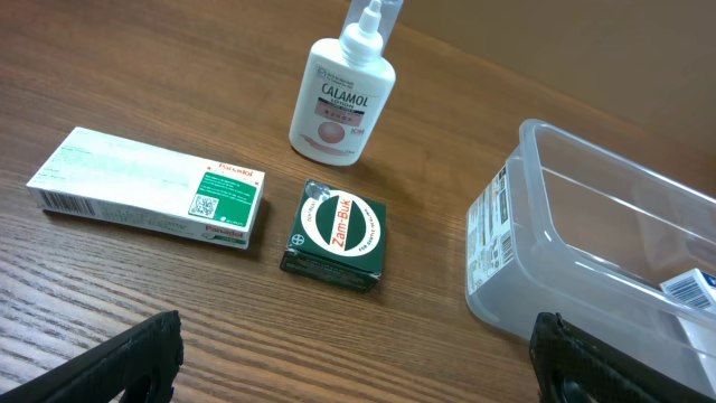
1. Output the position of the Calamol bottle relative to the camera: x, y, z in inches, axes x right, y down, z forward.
(-0.2, -3.3, 9.6)
